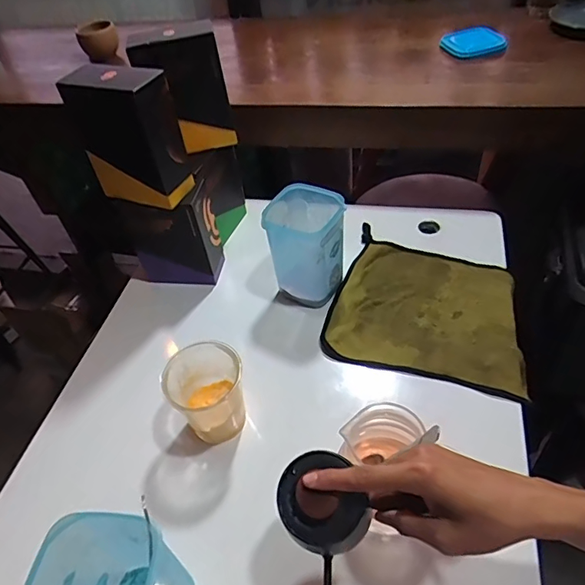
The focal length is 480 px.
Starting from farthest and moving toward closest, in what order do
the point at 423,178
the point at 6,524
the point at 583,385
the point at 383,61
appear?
1. the point at 423,178
2. the point at 583,385
3. the point at 383,61
4. the point at 6,524

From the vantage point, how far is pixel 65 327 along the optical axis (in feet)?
4.964

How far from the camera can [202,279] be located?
747mm

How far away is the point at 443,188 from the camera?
1143mm

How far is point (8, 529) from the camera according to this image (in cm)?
50.7

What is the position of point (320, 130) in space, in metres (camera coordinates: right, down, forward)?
(0.048, -0.278, 0.825)

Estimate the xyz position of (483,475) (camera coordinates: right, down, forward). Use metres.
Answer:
(0.138, 0.133, 0.349)

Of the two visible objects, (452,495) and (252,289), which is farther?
(252,289)

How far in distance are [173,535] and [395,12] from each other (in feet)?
3.441

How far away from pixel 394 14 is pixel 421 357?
2.588ft

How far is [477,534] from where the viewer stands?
1.088 ft

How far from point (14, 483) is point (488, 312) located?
61.3cm

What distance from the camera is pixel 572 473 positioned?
114.8 cm

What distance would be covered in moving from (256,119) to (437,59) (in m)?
0.325

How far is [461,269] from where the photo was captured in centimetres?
70.6

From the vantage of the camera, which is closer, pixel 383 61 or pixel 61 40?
pixel 383 61

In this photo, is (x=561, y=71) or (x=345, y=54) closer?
(x=561, y=71)

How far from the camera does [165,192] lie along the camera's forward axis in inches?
24.01

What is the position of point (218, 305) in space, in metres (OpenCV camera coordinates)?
(-0.112, 0.020, 0.725)

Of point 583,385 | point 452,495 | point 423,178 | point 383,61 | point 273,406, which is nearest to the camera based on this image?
point 452,495

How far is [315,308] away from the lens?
693mm

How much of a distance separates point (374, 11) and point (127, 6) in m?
0.661

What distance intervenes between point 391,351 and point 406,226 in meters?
0.260
